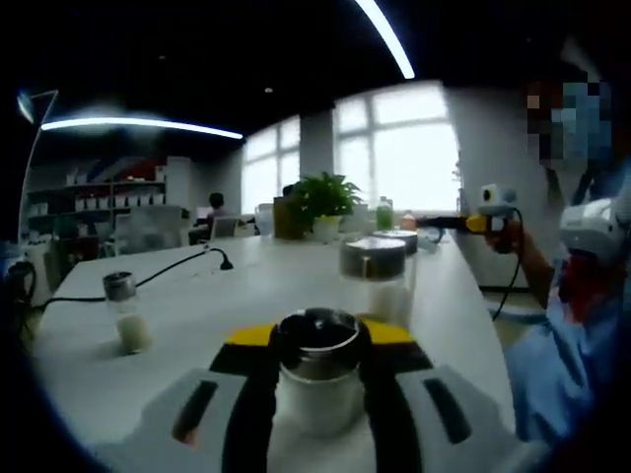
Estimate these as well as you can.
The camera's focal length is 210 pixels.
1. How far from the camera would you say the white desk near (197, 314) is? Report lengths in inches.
10.2 inches
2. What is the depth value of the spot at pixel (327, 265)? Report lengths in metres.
0.569 metres
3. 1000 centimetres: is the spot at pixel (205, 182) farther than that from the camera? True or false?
false
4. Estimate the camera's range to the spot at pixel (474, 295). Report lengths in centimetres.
28.9 centimetres
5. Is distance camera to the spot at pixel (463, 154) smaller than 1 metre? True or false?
false
